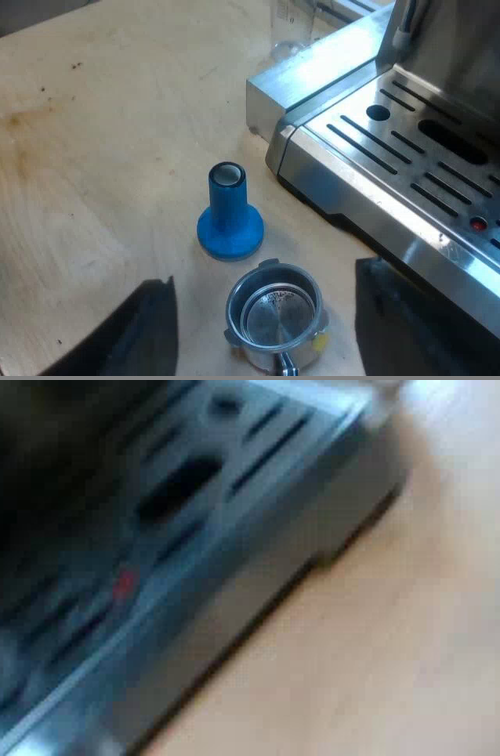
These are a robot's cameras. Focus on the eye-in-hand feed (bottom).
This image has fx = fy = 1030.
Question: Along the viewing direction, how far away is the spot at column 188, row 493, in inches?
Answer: about 17.9 inches

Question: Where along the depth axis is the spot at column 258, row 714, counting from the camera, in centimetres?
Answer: about 43.5 centimetres

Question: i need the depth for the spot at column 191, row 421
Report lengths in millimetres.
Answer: about 482 millimetres

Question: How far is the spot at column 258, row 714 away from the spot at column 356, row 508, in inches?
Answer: about 4.2 inches

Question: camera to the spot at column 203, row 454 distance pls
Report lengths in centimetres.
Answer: about 46.6 centimetres

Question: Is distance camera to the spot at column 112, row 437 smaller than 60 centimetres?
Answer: yes

